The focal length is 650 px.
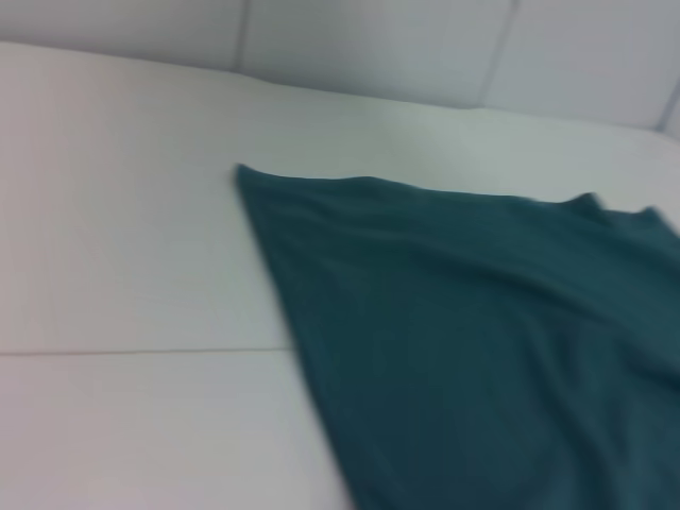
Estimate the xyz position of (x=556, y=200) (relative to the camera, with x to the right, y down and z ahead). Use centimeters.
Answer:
(26.1, -7.0, 76.1)

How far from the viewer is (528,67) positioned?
1.020 metres

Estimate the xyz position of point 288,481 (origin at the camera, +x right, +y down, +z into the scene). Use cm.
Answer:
(-2.2, 11.1, 32.5)

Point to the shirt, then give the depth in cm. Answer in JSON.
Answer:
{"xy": [446, 319], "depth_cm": 48.1}

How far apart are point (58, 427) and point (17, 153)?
0.321 metres

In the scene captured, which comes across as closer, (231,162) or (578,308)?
(578,308)

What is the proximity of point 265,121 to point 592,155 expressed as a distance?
0.493 meters

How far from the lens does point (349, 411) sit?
1.232 feet

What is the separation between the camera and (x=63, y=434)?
0.320 m

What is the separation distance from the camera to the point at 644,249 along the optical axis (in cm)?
64.8

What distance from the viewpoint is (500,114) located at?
3.364 ft

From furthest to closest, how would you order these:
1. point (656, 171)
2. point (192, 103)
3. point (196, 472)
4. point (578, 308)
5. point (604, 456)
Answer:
point (656, 171)
point (192, 103)
point (578, 308)
point (604, 456)
point (196, 472)

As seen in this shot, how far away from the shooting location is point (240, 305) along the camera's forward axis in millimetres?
443

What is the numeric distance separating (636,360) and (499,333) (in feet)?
0.335

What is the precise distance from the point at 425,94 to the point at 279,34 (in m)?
0.243

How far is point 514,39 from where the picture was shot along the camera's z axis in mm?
987

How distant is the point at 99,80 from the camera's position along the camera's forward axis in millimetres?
756

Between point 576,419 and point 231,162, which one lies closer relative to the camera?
point 576,419
